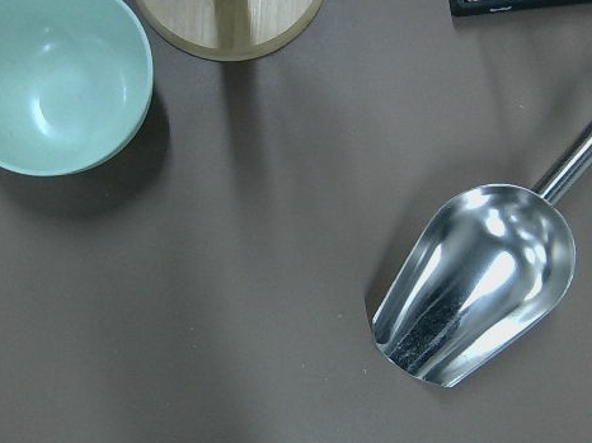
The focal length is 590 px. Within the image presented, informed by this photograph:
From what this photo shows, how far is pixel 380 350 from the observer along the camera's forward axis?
0.419 m

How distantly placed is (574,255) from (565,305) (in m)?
0.036

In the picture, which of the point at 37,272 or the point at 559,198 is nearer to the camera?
the point at 559,198

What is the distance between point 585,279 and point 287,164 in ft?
0.751

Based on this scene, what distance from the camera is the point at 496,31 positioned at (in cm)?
44.0

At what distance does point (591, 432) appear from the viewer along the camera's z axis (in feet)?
1.372

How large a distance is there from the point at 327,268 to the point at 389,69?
155mm

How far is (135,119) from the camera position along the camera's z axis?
37.7cm

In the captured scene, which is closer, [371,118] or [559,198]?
[559,198]

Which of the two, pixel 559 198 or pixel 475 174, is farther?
pixel 475 174

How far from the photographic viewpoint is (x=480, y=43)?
43.9cm

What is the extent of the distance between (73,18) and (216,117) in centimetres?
11.9

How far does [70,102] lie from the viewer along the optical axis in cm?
42.1

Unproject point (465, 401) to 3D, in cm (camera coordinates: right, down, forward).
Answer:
(11.9, 12.7, 41.8)

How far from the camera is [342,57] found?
43.6 cm

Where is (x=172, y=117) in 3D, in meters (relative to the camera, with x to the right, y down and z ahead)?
(-0.091, -0.077, 0.430)

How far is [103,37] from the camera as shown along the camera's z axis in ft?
1.339

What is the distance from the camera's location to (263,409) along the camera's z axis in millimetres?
415

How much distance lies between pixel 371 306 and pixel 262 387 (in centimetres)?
9.7

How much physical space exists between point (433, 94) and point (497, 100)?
4.7 cm

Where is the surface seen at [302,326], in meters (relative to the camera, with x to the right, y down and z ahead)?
(0.005, 0.075, 0.420)
